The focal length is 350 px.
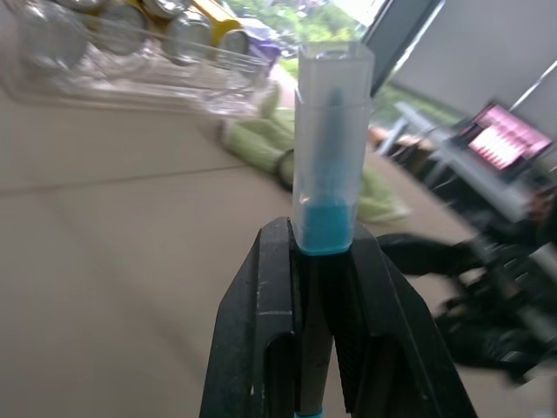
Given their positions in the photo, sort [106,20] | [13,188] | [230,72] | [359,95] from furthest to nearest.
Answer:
[230,72]
[106,20]
[13,188]
[359,95]

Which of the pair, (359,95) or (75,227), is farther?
(75,227)

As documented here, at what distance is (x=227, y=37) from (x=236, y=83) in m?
0.06

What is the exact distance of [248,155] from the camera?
1.274 feet

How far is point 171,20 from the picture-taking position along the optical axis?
33.1 cm

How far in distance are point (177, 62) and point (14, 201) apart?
22.5 centimetres

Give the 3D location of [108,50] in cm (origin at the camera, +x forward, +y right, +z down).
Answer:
(29.0, -14.4, -13.8)

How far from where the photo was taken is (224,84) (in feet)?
1.40

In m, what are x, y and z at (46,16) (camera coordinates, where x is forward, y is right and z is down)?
(0.253, -0.172, -0.146)

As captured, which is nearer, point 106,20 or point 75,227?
point 75,227

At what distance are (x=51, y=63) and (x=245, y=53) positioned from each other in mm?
219

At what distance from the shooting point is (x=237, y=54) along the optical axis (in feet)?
1.32

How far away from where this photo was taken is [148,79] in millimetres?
352

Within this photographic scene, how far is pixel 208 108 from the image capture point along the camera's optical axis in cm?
42.5

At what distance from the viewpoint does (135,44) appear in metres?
0.31

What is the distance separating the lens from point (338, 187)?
0.07 m

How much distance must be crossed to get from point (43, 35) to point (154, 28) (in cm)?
9.8

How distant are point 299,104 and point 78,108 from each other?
0.32 metres

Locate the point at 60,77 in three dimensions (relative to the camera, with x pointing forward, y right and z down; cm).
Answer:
(28.3, -18.1, -11.2)

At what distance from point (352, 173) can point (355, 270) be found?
0.02 meters

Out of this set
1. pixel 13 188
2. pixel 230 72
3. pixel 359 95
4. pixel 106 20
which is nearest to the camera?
pixel 359 95

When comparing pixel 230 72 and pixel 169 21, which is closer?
pixel 169 21

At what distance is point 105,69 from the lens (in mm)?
303
